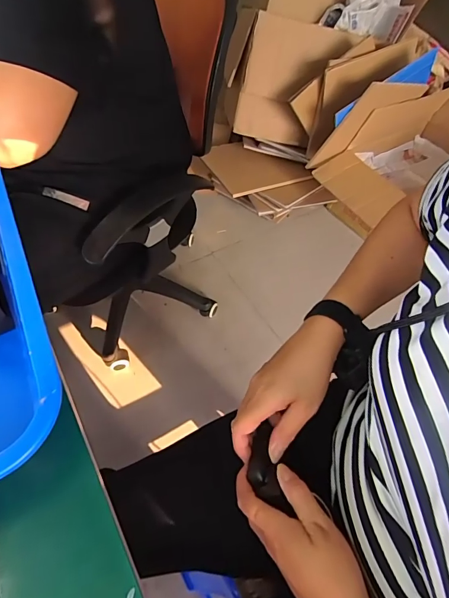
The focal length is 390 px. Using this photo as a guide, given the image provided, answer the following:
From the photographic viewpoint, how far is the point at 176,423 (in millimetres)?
1056

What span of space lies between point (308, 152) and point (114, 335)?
93.7cm

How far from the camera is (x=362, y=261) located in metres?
0.435

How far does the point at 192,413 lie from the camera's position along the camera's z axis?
1069mm

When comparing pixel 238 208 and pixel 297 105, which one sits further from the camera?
pixel 238 208

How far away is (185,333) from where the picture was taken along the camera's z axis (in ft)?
3.952

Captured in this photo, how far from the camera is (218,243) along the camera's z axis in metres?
1.426

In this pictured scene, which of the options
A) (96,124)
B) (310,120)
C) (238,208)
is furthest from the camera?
(238,208)

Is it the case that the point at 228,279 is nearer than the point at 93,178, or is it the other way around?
the point at 93,178

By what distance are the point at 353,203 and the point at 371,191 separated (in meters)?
0.084

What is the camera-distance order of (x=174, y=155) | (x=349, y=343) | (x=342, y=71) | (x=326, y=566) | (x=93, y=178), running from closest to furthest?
(x=326, y=566) → (x=349, y=343) → (x=93, y=178) → (x=174, y=155) → (x=342, y=71)

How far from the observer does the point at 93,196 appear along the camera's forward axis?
715mm

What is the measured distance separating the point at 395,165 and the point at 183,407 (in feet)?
4.290

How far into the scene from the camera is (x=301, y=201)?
140.9 centimetres

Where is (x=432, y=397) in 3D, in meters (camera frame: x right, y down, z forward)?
(0.127, 0.059, 0.242)

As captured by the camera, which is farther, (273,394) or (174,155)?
(174,155)

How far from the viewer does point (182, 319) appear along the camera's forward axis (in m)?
1.232

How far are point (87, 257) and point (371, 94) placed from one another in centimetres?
97.6

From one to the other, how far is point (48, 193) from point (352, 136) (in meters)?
1.005

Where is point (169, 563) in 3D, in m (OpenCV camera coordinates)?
(-0.065, 0.305, 0.487)

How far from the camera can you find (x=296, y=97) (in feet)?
3.951

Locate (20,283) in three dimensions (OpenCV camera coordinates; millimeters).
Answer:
(-157, -13, 299)

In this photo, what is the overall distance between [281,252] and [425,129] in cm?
82.3
